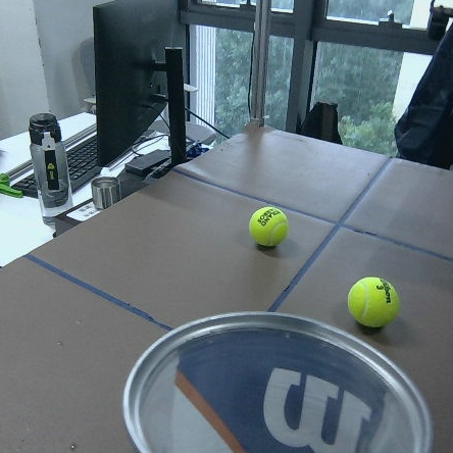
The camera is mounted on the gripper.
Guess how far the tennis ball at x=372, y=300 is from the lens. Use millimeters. about 631 millimeters
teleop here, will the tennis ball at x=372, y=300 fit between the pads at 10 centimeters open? yes
